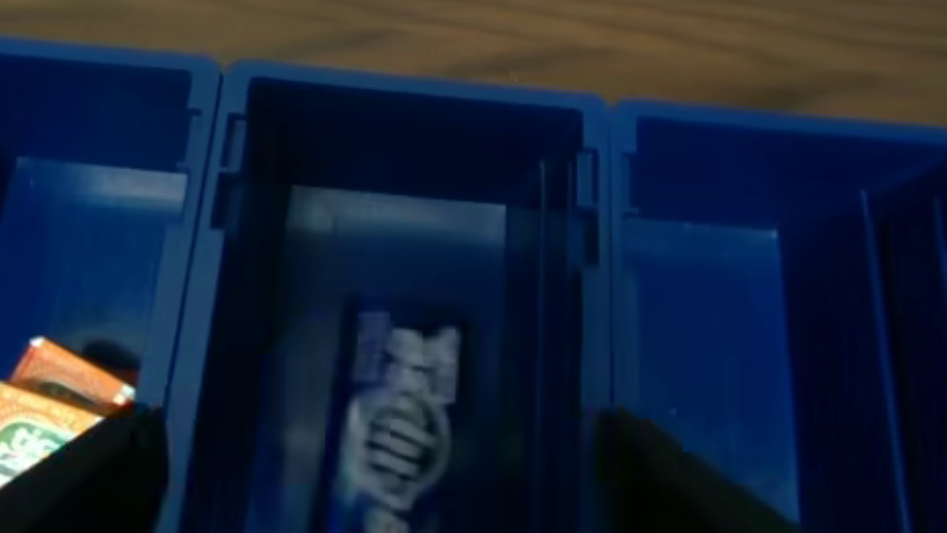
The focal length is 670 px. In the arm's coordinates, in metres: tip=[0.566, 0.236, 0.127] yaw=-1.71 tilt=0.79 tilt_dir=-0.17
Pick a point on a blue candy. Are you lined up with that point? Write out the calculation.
Blue candy: pixel (395, 393)
Spot straight below the gripper: (379, 408)
Offset right in the image ≈ 0.005 m
Offset up in the image ≈ 0.005 m
Image right, in the arm's axes = (cos(yaw), sin(yaw)) = (cos(-1.71), sin(-1.71)) = (-0.139, -0.990)
Image up, in the arm's axes = (-sin(yaw), cos(yaw)) = (0.990, -0.139)
Move = offset right * image right + offset up * image up = 0.005 * (-0.139, -0.990) + 0.005 * (0.990, -0.139) = (0.004, -0.006) m
Target = tip + move = (0.566, 0.236) + (0.004, -0.006) = (0.570, 0.230) m
Distance to move = sqrt(0.004^2 + (-0.006)^2) = 0.007 m
Lined up (within 0.02 m)? 0.007 < 0.02, so yes
